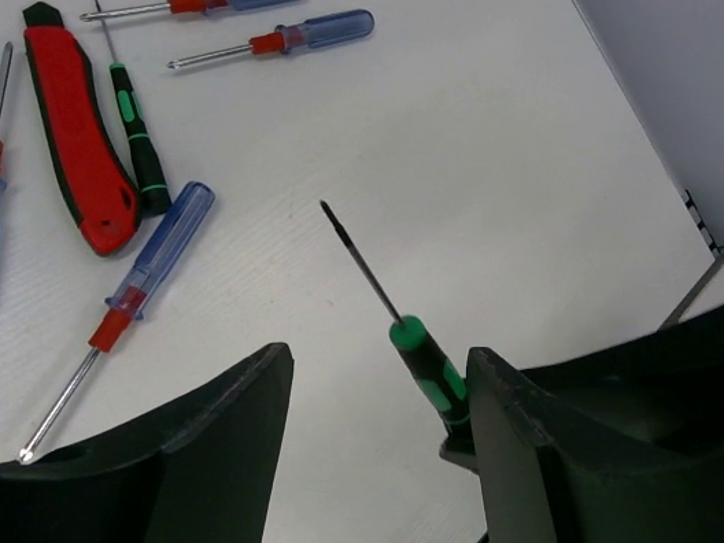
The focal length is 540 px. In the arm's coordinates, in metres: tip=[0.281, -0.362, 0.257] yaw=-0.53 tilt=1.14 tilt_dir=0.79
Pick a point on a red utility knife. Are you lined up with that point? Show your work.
Red utility knife: pixel (100, 196)
Going straight down, the gripper lands at: (223, 380)
Offset right in the image ~ -0.080 m
Offset up in the image ~ 0.104 m
Image right, in the arm's axes = (cos(yaw), sin(yaw)) = (cos(-0.53), sin(-0.53)) = (0.863, -0.506)
Image up, in the arm's axes = (-sin(yaw), cos(yaw)) = (0.506, 0.863)
Move = offset right * image right + offset up * image up = -0.080 * (0.863, -0.506) + 0.104 * (0.506, 0.863) = (-0.016, 0.130) m
Target = tip + move = (0.281, -0.362) + (-0.016, 0.130) = (0.265, -0.232) m
Distance to move = sqrt((-0.016)**2 + 0.130**2) = 0.131 m
Lined up (within 0.02 m)? 0.131 >= 0.02, so no
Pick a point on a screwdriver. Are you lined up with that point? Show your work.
Screwdriver: pixel (332, 29)
Going straight down, the gripper lands at: (223, 380)
Offset right in the image ~ 0.057 m
Offset up in the image ~ 0.259 m
Image right, in the arm's axes = (cos(yaw), sin(yaw)) = (cos(-0.53), sin(-0.53)) = (0.863, -0.506)
Image up, in the arm's axes = (-sin(yaw), cos(yaw)) = (0.506, 0.863)
Move = offset right * image right + offset up * image up = 0.057 * (0.863, -0.506) + 0.259 * (0.506, 0.863) = (0.180, 0.195) m
Target = tip + move = (0.281, -0.362) + (0.180, 0.195) = (0.461, -0.167) m
Distance to move = sqrt(0.180**2 + 0.195**2) = 0.265 m
Lined up (within 0.02 m)? 0.265 >= 0.02, so no
